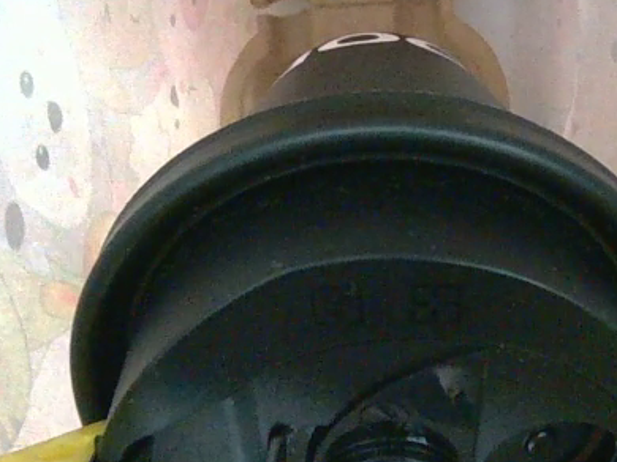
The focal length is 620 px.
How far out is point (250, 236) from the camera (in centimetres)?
7.5

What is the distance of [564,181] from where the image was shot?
74 mm

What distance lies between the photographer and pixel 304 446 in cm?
7.9

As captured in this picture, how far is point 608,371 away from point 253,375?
0.041 m

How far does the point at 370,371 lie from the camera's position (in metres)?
0.072

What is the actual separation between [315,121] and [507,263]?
0.094 ft

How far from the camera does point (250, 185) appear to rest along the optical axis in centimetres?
8.1

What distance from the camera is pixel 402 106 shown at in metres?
0.076

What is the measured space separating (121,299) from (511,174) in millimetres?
55

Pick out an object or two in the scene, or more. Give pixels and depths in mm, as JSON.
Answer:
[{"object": "takeout coffee", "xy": [380, 296], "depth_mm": 67}]

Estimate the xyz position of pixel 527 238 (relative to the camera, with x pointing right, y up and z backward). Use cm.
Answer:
(2.6, -0.1, -7.1)

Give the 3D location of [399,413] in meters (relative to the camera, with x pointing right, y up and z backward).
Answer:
(0.011, -0.022, -0.073)

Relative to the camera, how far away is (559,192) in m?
0.076

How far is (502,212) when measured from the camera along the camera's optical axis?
73mm

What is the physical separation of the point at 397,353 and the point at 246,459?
0.081 feet
